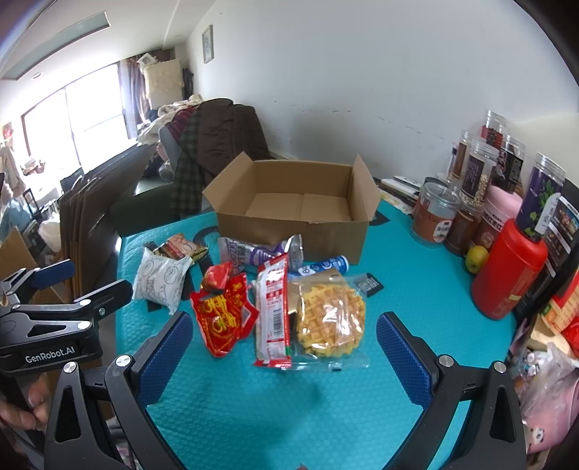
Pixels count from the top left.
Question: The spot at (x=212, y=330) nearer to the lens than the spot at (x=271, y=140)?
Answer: yes

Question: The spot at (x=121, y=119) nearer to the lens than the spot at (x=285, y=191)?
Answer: no

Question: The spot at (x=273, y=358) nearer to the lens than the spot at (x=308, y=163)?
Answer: yes

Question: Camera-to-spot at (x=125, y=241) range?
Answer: about 39.6 centimeters

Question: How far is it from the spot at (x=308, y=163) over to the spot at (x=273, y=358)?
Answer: about 41.8 centimeters

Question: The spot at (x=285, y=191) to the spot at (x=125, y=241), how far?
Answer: about 40.1 centimeters

